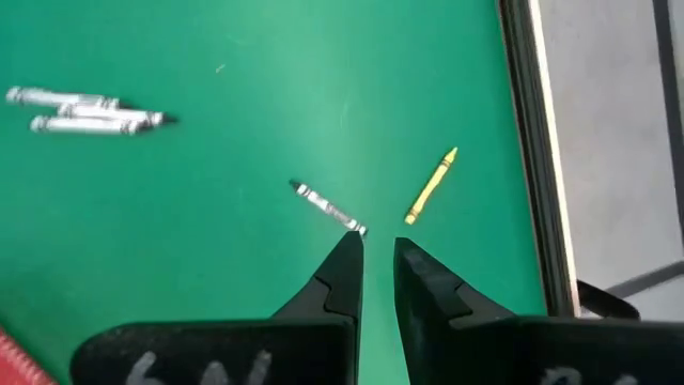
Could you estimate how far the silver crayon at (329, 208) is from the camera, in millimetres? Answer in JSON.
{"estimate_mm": 333}
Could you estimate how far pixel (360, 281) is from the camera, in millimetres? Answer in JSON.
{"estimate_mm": 80}
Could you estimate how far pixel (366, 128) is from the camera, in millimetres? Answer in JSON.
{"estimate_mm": 336}
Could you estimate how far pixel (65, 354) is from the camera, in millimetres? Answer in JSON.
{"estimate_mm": 307}
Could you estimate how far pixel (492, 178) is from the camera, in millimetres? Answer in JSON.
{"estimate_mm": 354}
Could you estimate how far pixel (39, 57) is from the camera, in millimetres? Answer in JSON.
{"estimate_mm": 286}
